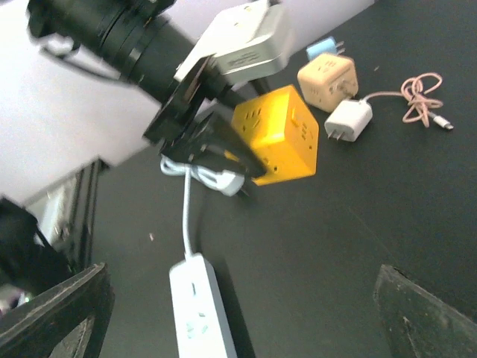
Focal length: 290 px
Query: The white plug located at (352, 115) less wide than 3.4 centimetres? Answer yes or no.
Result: no
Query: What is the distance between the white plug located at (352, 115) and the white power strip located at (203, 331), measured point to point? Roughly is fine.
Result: 29 centimetres
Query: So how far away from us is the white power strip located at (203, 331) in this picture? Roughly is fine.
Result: 26 centimetres
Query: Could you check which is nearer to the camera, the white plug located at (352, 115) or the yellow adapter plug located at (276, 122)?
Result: the yellow adapter plug
